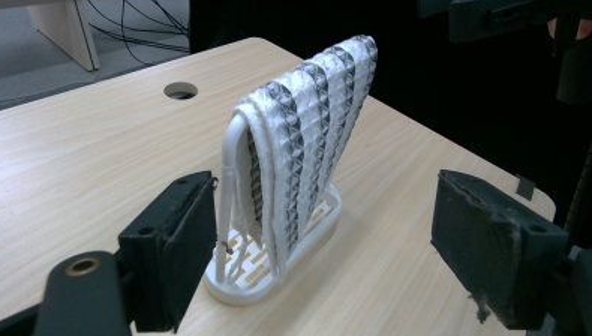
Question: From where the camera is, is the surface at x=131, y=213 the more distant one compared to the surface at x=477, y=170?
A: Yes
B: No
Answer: B: No

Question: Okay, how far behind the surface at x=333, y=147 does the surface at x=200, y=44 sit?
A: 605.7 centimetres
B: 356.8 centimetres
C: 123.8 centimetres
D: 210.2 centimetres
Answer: C: 123.8 centimetres

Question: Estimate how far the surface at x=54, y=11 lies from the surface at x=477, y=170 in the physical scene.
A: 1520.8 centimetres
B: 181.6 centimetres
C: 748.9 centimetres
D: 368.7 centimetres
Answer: B: 181.6 centimetres

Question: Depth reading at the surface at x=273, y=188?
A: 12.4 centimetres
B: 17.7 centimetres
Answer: B: 17.7 centimetres

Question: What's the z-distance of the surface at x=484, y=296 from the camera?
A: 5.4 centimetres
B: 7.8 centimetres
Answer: B: 7.8 centimetres

